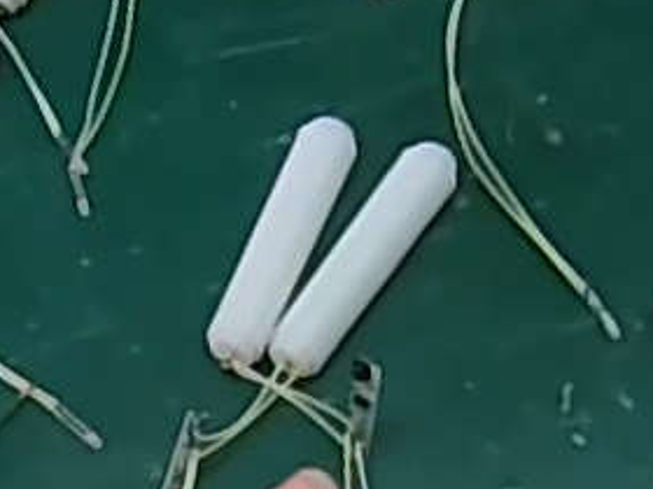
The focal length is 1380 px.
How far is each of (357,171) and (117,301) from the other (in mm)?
87

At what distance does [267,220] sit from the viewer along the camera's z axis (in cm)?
42.5

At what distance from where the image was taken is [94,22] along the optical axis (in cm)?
48.2

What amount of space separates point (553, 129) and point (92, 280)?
16.4cm

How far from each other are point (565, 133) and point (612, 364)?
9.1 cm

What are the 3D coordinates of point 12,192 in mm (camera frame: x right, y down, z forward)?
(-102, -17, 442)

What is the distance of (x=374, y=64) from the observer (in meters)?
0.488

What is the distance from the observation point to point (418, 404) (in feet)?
1.317

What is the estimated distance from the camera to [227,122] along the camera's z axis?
0.464 meters

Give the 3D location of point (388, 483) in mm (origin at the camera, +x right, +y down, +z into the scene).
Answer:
(17, 67, 387)

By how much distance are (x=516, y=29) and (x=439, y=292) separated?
12.1cm

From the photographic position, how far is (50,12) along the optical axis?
48.3 centimetres

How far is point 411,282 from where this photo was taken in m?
0.430

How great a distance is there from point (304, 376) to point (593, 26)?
0.186 metres

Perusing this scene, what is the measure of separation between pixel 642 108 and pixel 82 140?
18.9 cm

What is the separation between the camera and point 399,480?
1.272 feet

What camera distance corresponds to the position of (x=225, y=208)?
17.36 inches

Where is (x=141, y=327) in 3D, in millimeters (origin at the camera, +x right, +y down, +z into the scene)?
(-56, 25, 414)
